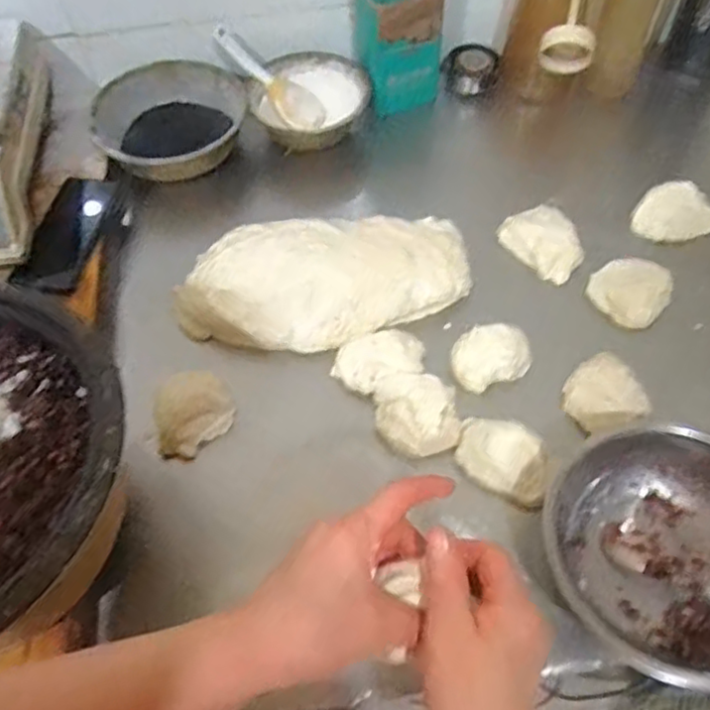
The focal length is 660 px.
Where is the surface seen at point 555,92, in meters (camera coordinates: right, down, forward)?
(0.280, -0.366, 0.921)

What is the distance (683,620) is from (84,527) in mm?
473

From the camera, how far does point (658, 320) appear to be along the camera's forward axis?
27.84 inches

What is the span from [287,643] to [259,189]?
69.0 centimetres

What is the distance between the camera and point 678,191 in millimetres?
766

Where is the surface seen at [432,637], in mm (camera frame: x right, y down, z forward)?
(43, 156, 365)

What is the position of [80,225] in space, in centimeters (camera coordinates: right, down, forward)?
(-33.2, -15.7, 79.9)

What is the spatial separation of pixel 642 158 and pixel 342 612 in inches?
33.94

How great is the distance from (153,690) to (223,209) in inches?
27.49

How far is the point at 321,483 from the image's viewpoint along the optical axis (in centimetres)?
63.9

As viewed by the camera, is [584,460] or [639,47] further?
[639,47]

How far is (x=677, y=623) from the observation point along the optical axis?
54.4cm

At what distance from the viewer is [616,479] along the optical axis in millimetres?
603

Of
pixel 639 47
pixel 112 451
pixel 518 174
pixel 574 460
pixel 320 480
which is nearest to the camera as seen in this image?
pixel 112 451

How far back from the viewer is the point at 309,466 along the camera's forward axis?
64.4 cm

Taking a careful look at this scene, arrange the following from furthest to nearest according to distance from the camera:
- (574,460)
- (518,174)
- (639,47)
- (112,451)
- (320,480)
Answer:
(518,174) > (639,47) > (320,480) > (574,460) > (112,451)

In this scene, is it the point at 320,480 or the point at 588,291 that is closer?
the point at 320,480

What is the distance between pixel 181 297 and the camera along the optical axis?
2.389 feet

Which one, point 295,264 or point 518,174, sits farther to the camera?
point 518,174

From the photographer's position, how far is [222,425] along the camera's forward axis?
0.641 m

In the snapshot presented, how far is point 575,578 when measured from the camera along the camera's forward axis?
568 mm

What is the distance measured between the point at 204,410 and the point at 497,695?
1.230 feet
